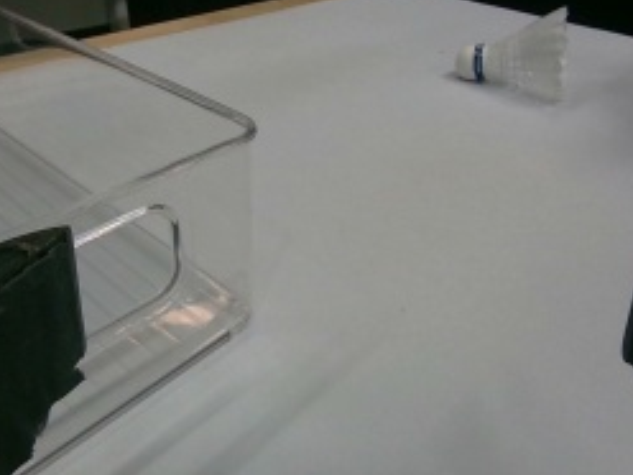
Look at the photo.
Say the depth of the bin @ (1, 203). Answer in inches. Round it. Number only.
10
please estimate depth for the shuttlecock @ (521, 54)
Answer in inches. Round it. Number only.
16
Give me the depth of pixel (128, 82). Answer in inches. Round it. Number only.
8
Is it pixel (59, 80) or pixel (266, 88) that's farther from the camera?
pixel (266, 88)
